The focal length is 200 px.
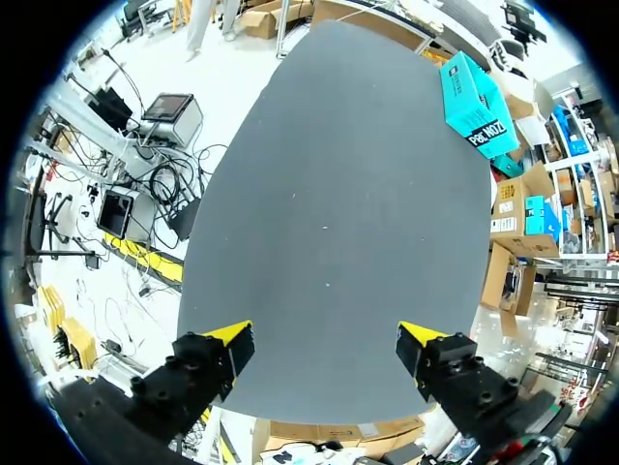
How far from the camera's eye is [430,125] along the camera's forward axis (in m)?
0.410

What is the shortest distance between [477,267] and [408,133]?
15.40 inches

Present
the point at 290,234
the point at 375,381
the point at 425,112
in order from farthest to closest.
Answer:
the point at 425,112 > the point at 375,381 > the point at 290,234

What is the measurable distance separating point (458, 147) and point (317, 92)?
41.3cm

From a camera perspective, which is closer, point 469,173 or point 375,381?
point 375,381

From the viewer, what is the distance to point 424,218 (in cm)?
38.8

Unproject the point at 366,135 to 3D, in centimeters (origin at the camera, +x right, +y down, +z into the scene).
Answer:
(8.9, -22.8, 36.4)

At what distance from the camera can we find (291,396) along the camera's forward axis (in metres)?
0.320

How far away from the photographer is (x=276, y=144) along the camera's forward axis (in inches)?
12.80

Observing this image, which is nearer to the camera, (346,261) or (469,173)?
(346,261)

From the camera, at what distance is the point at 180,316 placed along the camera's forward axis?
28.3 cm

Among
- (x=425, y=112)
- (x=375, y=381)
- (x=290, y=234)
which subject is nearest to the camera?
(x=290, y=234)

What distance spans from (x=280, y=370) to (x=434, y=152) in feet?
1.920

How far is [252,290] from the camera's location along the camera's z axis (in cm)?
31.3

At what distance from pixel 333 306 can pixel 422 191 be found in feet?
0.986

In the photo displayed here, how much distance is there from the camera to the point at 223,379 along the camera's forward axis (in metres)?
0.067

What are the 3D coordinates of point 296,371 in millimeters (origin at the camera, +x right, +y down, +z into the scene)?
(-48, 229, 324)

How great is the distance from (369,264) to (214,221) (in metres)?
0.280

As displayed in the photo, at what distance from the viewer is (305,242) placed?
33.3 centimetres

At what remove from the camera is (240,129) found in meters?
0.312

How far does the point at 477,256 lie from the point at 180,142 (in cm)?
136.0

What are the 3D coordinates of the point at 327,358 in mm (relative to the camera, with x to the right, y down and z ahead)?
(10, 207, 337)
